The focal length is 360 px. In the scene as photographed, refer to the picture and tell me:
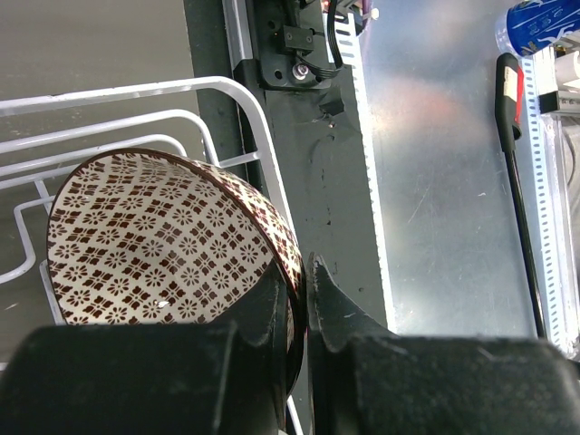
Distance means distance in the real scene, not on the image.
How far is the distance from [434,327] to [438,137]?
0.214 metres

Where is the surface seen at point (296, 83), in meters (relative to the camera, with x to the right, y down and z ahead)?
(0.002, -0.110, 0.290)

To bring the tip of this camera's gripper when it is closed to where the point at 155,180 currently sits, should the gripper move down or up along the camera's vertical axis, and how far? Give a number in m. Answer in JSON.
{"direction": "up", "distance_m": 0.036}

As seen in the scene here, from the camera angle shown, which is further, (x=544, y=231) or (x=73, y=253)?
(x=544, y=231)

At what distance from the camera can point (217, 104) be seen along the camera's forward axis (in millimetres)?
268

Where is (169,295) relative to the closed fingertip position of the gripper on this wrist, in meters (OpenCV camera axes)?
(-0.066, 0.021, 0.035)

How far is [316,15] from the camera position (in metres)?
0.300

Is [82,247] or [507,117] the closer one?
[82,247]

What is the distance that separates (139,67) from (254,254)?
0.523 feet

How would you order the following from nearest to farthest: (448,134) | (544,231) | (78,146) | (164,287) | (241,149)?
(164,287)
(78,146)
(241,149)
(448,134)
(544,231)

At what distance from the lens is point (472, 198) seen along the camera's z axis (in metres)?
0.440

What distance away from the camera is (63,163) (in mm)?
204

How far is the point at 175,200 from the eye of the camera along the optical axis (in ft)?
0.549

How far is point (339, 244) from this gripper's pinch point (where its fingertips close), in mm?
170

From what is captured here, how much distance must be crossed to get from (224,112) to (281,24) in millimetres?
87

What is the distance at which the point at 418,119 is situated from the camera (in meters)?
0.387

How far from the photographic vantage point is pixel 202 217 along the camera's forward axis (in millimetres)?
169

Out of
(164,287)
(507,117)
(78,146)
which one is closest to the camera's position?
(164,287)

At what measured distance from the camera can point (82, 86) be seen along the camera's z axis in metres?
0.212

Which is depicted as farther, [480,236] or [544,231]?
[544,231]

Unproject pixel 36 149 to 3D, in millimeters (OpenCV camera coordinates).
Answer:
(-145, -39, 197)

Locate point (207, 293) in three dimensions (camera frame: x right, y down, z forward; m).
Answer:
(-0.044, 0.038, 0.178)

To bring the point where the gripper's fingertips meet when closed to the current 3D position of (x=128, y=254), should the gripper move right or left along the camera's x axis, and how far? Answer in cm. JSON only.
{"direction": "left", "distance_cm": 8.6}

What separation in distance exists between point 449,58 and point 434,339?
47.6 centimetres

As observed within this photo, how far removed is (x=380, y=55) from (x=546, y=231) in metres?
0.414

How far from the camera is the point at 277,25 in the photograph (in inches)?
11.09

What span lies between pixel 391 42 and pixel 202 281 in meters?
0.325
